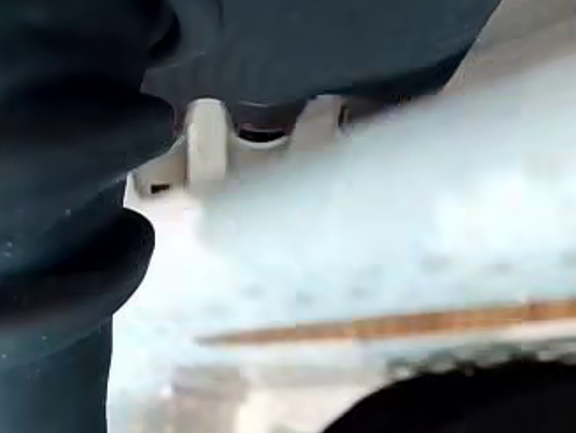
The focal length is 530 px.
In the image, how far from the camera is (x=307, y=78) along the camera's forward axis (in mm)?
101

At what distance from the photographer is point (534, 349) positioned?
6.94 inches

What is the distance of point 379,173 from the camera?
114 mm

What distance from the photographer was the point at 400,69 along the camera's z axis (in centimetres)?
10.6

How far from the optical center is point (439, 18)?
0.325ft

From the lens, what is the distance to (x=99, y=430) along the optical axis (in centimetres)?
7.5

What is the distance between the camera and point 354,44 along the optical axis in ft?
0.319

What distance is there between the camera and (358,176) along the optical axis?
4.31 inches
